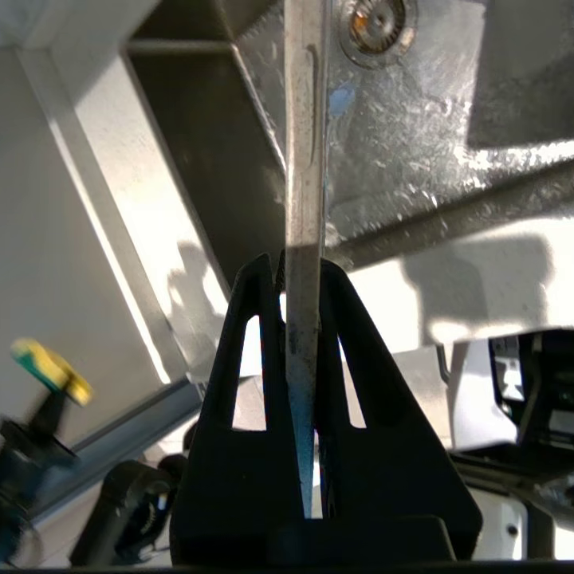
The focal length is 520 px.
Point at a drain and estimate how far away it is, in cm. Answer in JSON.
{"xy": [376, 22], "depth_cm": 69.0}
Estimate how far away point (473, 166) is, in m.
0.642
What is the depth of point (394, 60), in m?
0.687
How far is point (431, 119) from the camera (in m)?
0.671
